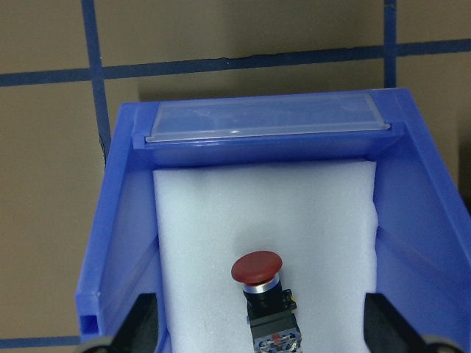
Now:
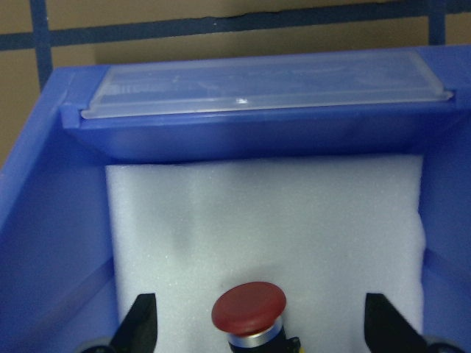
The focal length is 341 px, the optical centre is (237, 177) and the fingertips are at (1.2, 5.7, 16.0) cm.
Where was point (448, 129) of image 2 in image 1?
[390, 145]
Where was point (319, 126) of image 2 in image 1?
[304, 145]
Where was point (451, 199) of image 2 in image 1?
[395, 192]
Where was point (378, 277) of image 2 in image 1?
[345, 246]
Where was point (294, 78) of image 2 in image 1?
[287, 113]
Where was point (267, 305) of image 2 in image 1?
[269, 265]
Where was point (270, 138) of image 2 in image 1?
[270, 152]
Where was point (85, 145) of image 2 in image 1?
[142, 158]
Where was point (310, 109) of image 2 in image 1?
[298, 135]
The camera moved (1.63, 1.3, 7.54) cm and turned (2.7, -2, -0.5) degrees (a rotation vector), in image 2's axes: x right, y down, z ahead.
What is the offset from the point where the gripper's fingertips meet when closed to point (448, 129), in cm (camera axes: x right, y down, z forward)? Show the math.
Match in image 1: (390, 145)
Lens distortion: small
With the camera's turn undone = (390, 145) rotated by (-2.7, 2, 0.5) degrees = (404, 162)
Shift in x = 404 − 448 = -44 px
Pixels from centre = 404 − 237 = 167 px
Depth = (focal length × move right − pixels from centre × move ahead) ÷ shift = (341 × 1.63 − 167 × 7.54) ÷ (-44) = (555.83 − 1259.18) ÷ (-44) = -703.35 ÷ (-44) = 16.0 cm
Right of the camera = (x − centre x) × depth ÷ focal length = (448 − 237) × 16.0 ÷ 341 = 9.9 cm
Down from the camera = (y − centre y) × depth ÷ focal length = (129 − 177) × 16.0 ÷ 341 = -2.3 cm
From the fingertips = (right, down, depth) − fingertips = (9.9, -2.3, 16.0) − (1.2, 5.7, 16.0) = (8.7, -8.0, 0.0) cm
Would closing now pinch that exact spot? no
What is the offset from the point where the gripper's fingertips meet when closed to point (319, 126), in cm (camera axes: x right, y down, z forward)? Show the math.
Match in image 1: (304, 145)
Lens distortion: small
With the camera's turn undone = (304, 145) rotated by (-2.7, 2, 0.5) degrees = (316, 162)
Shift in y = 162 − 126 = 36 px
Pixels from centre = 162 − 177 = -15 px
Depth = (focal length × move down − pixels from centre × move ahead) ÷ shift = (341 × 1.3 − (-15) × 7.54) ÷ 36 = (443.3 − (-113.1)) ÷ 36 = 556.4 ÷ 36 = 15.5 cm
Right of the camera = (x − centre x) × depth ÷ focal length = (319 − 237) × 15.5 ÷ 341 = 3.7 cm
Down from the camera = (y − centre y) × depth ÷ focal length = (126 − 177) × 15.5 ÷ 341 = -2.3 cm
From the fingertips = (right, down, depth) − fingertips = (3.7, -2.3, 15.5) − (1.2, 5.7, 16.0) = (2.5, -8.0, -0.5) cm
Would closing now pinch that exact spot? no
